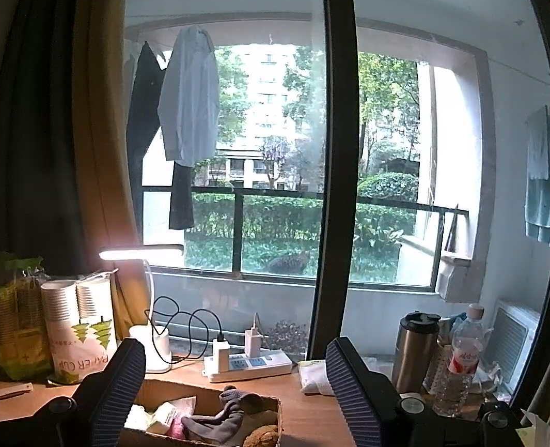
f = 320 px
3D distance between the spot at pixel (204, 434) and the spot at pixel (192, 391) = 10.0 cm
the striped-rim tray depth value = Not in the image
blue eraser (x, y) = Not found
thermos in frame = True
